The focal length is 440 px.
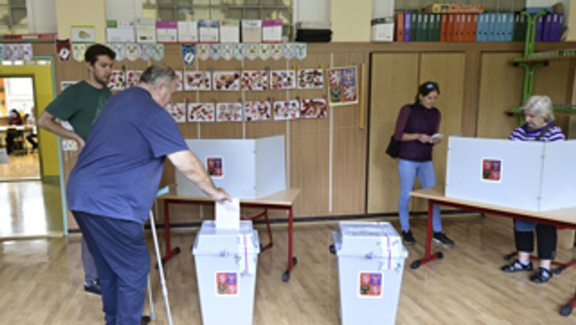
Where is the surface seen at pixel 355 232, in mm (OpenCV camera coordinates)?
(384, 402, 2506)

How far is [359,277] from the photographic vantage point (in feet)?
8.16

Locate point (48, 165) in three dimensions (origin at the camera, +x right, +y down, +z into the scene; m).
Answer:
(-4.52, 0.07, 8.27)

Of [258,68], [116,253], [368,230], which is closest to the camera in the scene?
[116,253]

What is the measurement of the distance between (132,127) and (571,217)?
8.90 feet

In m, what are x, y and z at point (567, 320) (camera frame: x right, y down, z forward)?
(1.77, 1.00, 2.78)

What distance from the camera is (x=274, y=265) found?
3.72 metres

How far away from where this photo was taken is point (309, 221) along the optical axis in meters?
4.98

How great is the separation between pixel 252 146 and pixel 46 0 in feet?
10.1

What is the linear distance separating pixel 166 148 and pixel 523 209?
8.01 ft

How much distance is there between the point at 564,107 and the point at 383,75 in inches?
72.2

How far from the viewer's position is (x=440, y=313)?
2877 millimetres

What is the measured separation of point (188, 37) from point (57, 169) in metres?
5.24

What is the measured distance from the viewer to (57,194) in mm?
6770

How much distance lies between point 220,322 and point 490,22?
4358 mm

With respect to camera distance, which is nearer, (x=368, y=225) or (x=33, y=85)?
(x=368, y=225)

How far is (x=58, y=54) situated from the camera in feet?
14.1

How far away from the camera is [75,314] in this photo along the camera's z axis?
2.86m

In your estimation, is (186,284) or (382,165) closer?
(186,284)

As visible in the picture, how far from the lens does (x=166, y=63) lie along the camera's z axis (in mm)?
4441

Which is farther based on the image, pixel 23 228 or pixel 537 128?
pixel 23 228

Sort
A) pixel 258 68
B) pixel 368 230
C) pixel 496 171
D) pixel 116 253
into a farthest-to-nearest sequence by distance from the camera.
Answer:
1. pixel 258 68
2. pixel 496 171
3. pixel 368 230
4. pixel 116 253

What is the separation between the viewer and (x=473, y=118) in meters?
5.13
